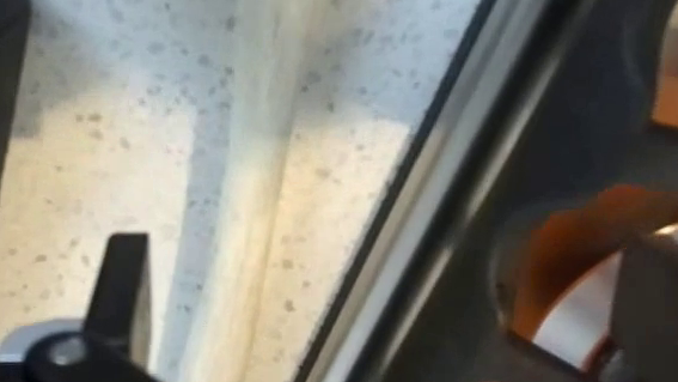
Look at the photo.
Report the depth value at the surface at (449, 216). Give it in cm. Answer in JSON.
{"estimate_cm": 22.2}

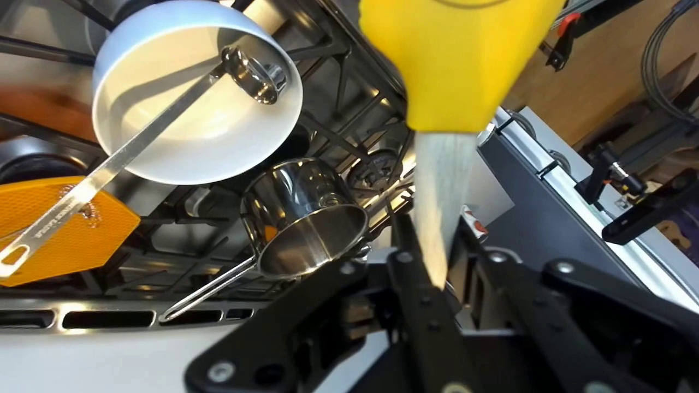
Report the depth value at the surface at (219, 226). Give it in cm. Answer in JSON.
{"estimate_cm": 66.4}

